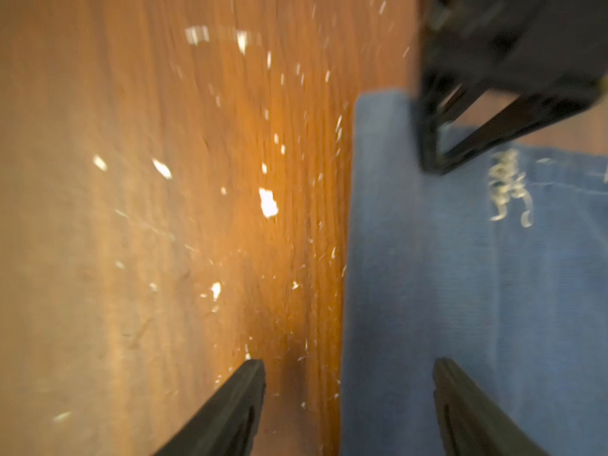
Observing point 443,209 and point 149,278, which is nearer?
point 149,278

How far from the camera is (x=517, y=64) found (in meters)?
0.080

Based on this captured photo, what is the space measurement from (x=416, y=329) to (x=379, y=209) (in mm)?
75

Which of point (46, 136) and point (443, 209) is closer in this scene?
point (46, 136)

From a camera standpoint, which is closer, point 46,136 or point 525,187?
point 46,136

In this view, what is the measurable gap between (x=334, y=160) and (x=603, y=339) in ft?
0.856

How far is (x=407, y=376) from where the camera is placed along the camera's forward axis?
0.152 m

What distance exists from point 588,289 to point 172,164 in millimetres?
315

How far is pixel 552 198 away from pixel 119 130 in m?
0.300

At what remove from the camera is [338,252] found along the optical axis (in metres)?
0.154

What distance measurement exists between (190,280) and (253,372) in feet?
0.204

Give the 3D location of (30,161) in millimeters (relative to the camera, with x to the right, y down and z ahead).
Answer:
(-119, -27, 127)

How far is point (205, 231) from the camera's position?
0.454 feet

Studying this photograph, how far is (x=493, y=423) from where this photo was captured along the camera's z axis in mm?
59

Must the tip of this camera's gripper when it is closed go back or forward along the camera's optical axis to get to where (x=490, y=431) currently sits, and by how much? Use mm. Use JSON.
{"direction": "back", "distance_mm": 36}

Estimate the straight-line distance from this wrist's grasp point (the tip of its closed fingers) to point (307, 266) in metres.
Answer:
0.065

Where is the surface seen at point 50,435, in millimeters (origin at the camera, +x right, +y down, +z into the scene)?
(-102, 79, 117)

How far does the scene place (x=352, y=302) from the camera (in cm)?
15.2

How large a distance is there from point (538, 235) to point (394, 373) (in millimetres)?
153

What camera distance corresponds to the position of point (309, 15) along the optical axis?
0.166 metres

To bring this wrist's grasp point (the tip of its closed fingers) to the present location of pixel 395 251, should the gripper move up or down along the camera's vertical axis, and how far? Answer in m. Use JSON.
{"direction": "up", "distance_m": 0.037}

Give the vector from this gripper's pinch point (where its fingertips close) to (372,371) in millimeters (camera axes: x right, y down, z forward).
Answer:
(25, 29, 56)

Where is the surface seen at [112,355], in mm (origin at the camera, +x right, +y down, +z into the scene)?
(-84, 53, 124)

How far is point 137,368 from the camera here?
0.126 m

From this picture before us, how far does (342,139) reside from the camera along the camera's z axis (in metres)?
0.162
